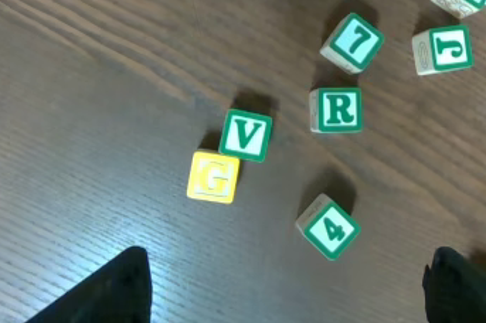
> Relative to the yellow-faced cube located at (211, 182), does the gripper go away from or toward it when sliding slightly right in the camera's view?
away from
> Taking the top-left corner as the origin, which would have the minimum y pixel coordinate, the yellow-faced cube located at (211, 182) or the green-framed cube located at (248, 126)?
the green-framed cube
